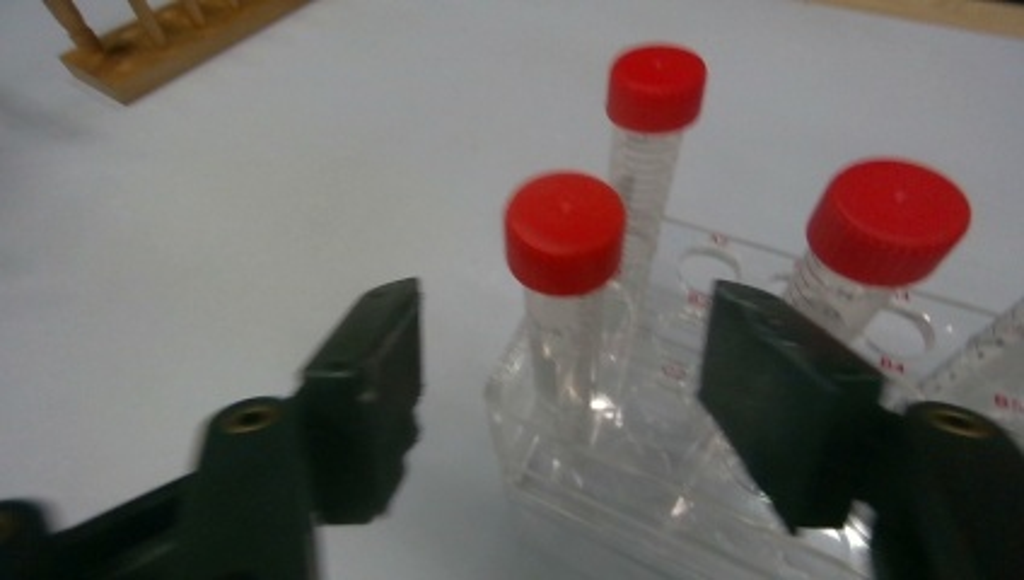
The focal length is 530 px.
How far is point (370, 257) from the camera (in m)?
0.252
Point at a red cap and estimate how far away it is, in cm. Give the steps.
Pixel: (889, 218)
Opposite edges: (860, 281), (918, 164)
Size in pixels = sqrt((918 - 860)^2 + (281 - 164)^2) = 131 px
Real size ≈ 2.2 cm
Distance from the camera = focal length * real size / size in pixels = 530 * 2.2 / 131 = 8.9 cm
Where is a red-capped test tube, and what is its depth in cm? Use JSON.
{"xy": [580, 245], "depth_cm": 9.2}
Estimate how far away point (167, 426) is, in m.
0.204
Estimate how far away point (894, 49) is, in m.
0.331
